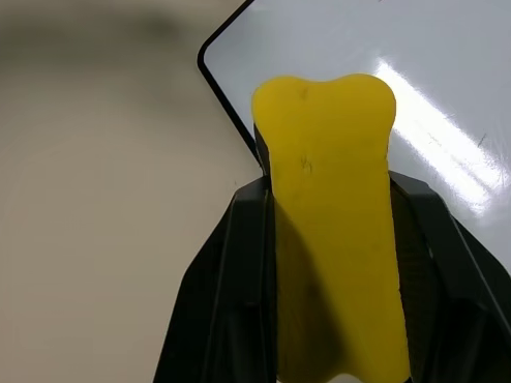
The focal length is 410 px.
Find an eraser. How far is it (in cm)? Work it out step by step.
Location: (333, 247)
Opposite edges: (322, 82), (338, 373)
Size in the image = sqrt((338 - 322)**2 + (373 - 82)**2) = 291 px
Real size ~ 6.1 cm
Depth = focal length * real size / size in the image = 410 * 6.1 / 291 = 8.6 cm
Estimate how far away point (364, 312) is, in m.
0.08
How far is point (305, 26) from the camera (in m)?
0.21
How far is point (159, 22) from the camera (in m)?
0.27
